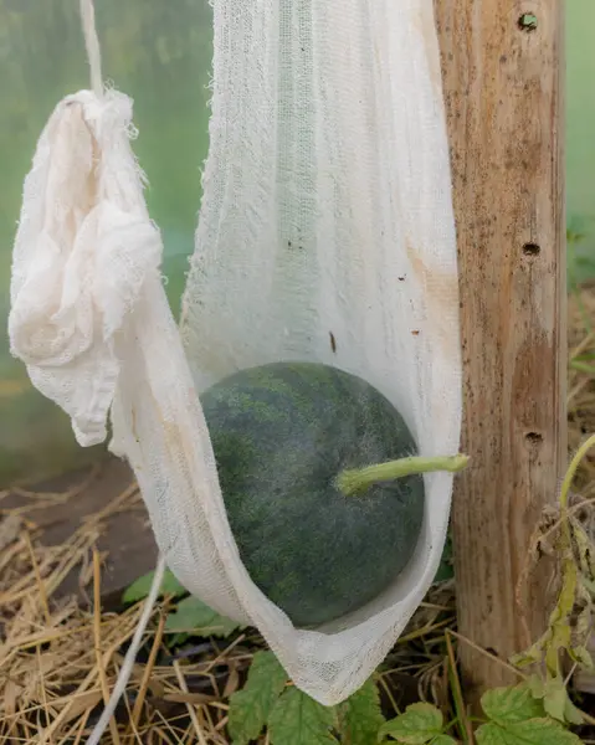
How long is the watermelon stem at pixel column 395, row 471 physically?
8.7 centimeters.
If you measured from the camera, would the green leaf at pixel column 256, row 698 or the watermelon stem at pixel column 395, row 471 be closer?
The watermelon stem.
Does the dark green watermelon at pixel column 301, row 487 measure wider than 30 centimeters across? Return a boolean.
False
